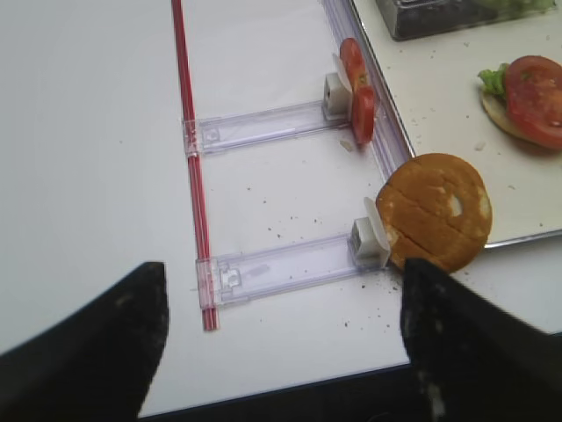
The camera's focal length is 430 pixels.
Horizontally, the red strip seen at (194,162) is offset from the gripper to the left.
Horizontally, the red tomato slice seen at (533,76) is offset from the gripper to the right.
The up/down offset of the red tomato slice seen at (533,76) from the tool axis, in the gripper frame, is 2.5 cm up.
